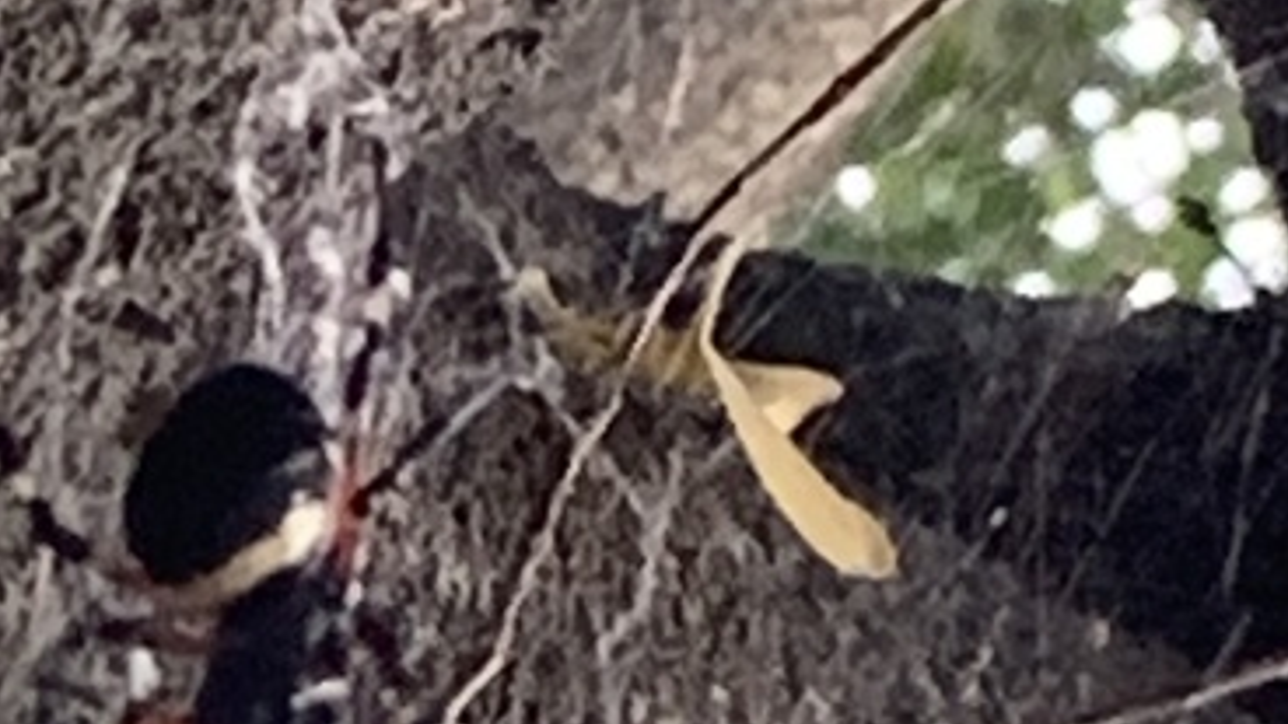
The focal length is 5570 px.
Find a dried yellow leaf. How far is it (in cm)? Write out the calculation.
Pixel: (782, 452)
Opposite edges: (708, 285), (866, 578)
Span in the image = sqrt((866 - 708)^2 + (578 - 285)^2) = 333 px
True span: about 3.0 cm
Depth = focal length * true span / span in the image = 5570 * 3.0 / 333 = 50.2 cm
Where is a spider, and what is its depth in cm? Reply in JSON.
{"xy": [229, 627], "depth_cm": 49.2}
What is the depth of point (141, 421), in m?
0.482
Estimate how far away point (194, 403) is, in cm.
48.2
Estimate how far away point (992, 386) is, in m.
0.583
